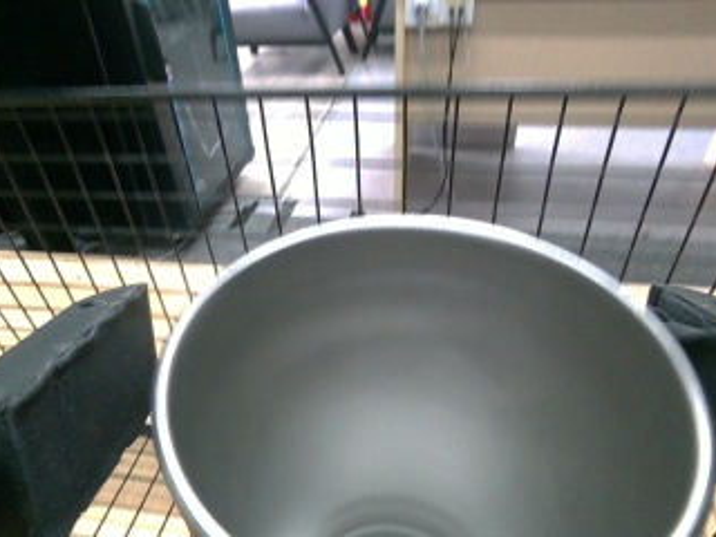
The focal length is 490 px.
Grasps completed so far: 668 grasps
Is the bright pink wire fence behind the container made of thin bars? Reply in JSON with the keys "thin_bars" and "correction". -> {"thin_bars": true, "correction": "The wire fence is black or dark, not bright pink."}
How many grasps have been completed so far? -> 668 grasps
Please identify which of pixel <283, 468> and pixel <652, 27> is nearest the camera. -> Pixel <283, 468>.
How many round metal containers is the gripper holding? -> The gripper is holding one round metal container.
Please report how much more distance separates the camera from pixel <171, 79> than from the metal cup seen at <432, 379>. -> 121.0 centimeters.
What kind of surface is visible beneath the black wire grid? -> Light wooden slats
